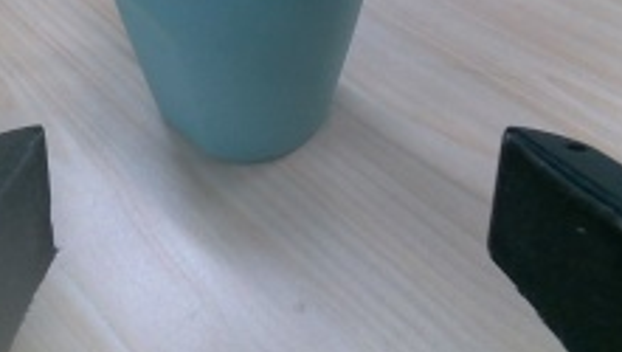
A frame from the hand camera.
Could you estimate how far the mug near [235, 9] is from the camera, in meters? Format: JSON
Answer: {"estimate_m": 0.156}
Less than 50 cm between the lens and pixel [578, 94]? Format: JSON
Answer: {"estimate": true}
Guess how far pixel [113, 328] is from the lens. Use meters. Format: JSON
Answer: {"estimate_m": 0.200}
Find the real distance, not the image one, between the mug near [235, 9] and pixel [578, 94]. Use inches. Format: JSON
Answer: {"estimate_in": 6.6}
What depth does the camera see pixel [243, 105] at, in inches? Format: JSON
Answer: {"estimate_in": 7.8}
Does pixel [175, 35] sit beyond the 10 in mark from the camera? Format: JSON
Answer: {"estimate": false}
